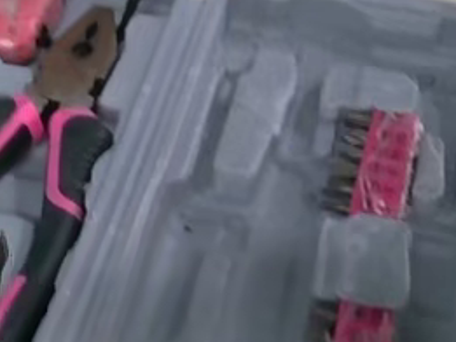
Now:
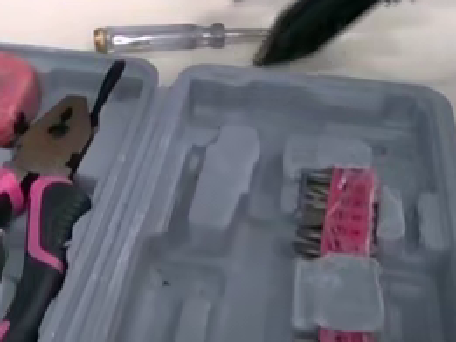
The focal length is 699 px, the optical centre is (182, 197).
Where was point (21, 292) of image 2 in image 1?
[38, 239]
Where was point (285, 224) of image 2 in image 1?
[317, 170]
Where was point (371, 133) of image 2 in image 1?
[421, 60]
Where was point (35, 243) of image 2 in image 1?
[54, 185]
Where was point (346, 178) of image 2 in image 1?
[387, 124]
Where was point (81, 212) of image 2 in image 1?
[102, 150]
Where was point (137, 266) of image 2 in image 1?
[157, 216]
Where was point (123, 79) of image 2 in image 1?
out of view
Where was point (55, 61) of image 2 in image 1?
out of view
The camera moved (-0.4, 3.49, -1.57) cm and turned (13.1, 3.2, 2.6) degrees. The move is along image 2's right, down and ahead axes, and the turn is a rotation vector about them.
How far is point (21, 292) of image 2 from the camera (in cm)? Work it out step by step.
Same point in image 1: (38, 239)
Lens distortion: small
Without the rotation = (38, 239) rotated by (-13.1, -3.2, -2.6) degrees = (-5, 414)
Parallax in y = 414 - 292 = 122 px
Pixels from centre = 414 - 197 = 217 px
Depth = (focal length × move down - pixels from centre × move ahead) / parallax = (699 × 3.49 - 217 × (-1.57)) / 122 = (2439.51 - (-340.69)) / 122 = 2780.2 / 122 = 22.8 cm
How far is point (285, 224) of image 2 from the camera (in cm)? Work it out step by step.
Same point in image 1: (317, 170)
Lens distortion: small
Without the rotation = (317, 170) rotated by (-13.1, -3.2, -2.6) degrees = (281, 326)
Parallax in y = 326 - 224 = 102 px
Pixels from centre = 326 - 197 = 129 px
Depth = (focal length × move down - pixels from centre × move ahead) / parallax = (699 × 3.49 - 129 × (-1.57)) / 102 = (2439.51 - (-202.53)) / 102 = 2642.04 / 102 = 25.9 cm
